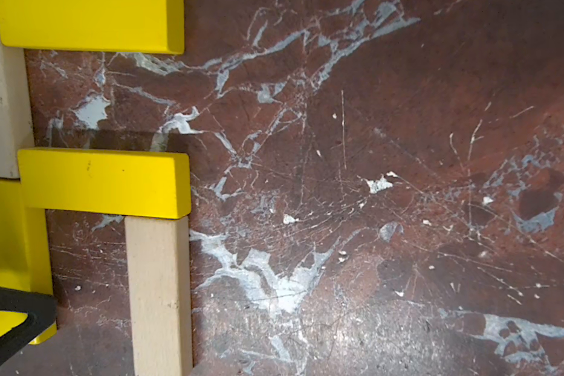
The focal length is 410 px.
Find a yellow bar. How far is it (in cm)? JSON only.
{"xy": [101, 181], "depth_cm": 21.0}
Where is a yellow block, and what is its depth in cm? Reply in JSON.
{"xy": [57, 12], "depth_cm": 19.5}
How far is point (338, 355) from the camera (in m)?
0.23
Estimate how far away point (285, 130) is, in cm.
20.5
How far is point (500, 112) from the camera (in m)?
0.19
